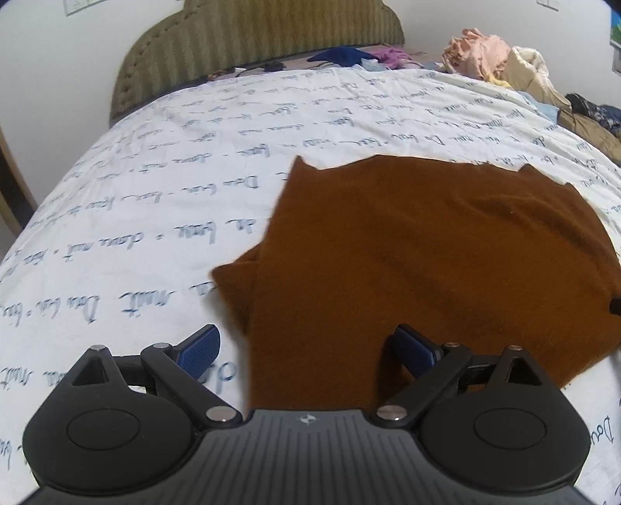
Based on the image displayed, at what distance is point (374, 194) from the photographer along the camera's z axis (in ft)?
0.87

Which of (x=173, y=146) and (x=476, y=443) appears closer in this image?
(x=476, y=443)

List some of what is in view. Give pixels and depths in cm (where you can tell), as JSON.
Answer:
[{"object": "white bedspread", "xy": [155, 187], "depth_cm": 29.1}, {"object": "green padded headboard", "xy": [248, 34], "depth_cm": 99.4}, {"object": "pale wall", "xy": [58, 77]}]

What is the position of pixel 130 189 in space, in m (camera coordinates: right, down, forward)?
(-0.208, -0.080, 0.288)

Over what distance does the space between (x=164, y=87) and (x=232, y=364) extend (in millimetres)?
1148

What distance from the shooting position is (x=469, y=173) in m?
0.29

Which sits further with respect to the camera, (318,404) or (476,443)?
(318,404)

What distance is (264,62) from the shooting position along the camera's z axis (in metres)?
1.14

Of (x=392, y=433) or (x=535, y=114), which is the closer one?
(x=392, y=433)

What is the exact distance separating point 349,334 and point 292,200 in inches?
5.69

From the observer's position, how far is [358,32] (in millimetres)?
1413

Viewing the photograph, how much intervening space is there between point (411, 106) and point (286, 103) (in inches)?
9.00

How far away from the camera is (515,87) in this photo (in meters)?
0.68

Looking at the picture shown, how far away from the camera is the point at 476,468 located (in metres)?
0.04

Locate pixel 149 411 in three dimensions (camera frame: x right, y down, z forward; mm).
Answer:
(-38, 37, 55)

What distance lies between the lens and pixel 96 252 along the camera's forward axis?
22.3 cm

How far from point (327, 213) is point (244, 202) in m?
0.08

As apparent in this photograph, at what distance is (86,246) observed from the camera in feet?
0.74
